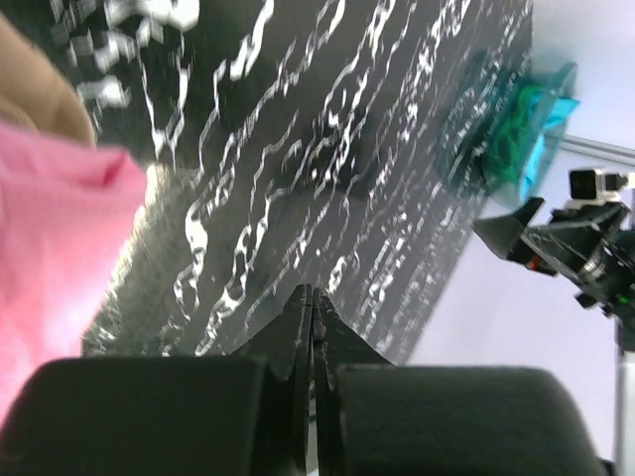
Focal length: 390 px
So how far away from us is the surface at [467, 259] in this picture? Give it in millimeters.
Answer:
Roughly 988 millimeters from the viewpoint.
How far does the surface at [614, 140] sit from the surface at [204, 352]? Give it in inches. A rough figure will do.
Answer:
They're about 39 inches apart.
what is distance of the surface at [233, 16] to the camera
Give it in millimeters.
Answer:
About 216 millimeters.
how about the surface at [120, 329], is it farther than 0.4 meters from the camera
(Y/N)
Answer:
N
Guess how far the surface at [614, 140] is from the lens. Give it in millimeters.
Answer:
It's roughly 857 millimeters from the lens.
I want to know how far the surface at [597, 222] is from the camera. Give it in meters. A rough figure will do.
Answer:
About 0.44 meters.
